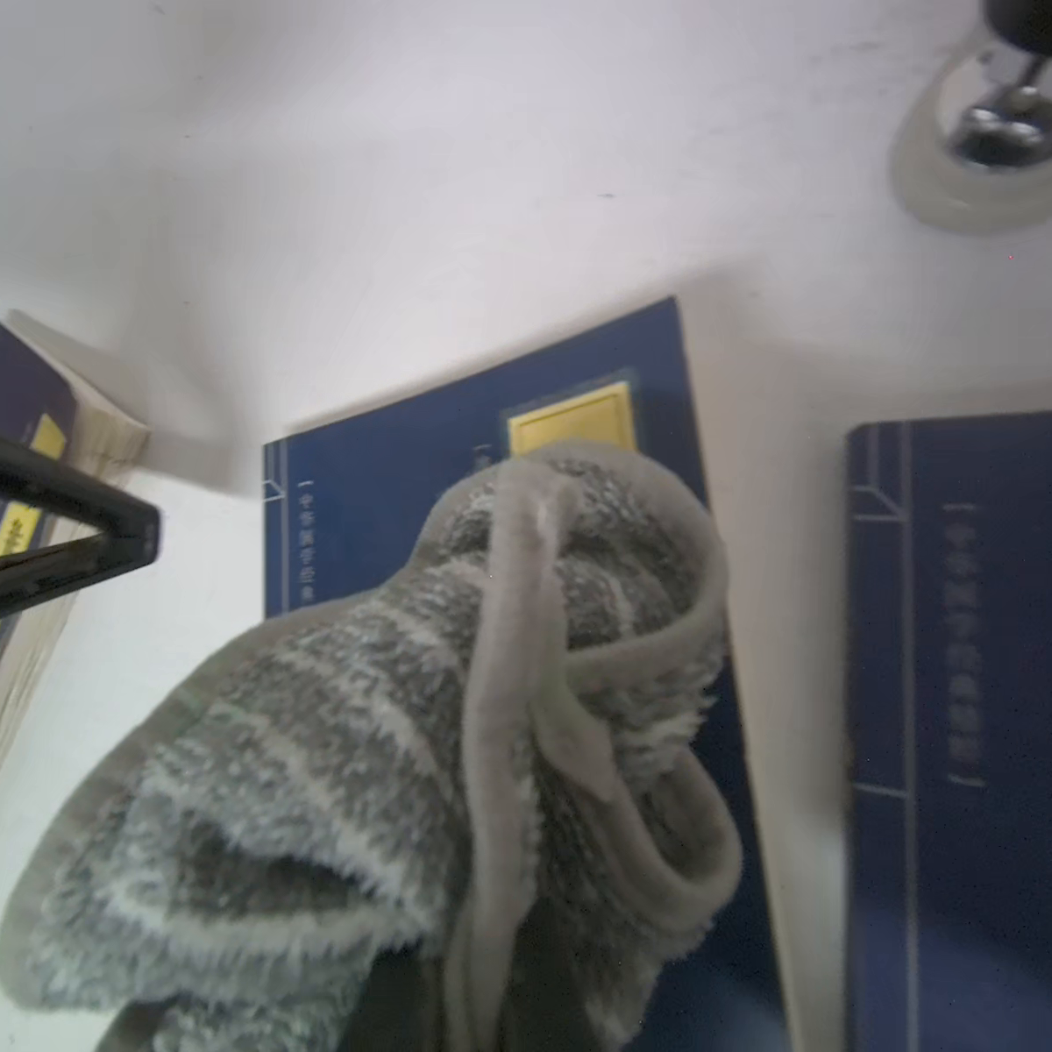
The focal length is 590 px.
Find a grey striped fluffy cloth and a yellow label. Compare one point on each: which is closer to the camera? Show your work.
Grey striped fluffy cloth: pixel (418, 761), depth ≈ 7.5 cm
Yellow label: pixel (593, 414), depth ≈ 15.3 cm
Depths: 7.5 < 15.3
Closer: grey striped fluffy cloth
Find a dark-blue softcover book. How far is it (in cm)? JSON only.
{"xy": [360, 476], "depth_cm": 18.0}
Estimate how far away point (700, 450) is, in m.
0.14
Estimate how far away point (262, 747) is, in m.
0.08
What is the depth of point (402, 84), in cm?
19.9
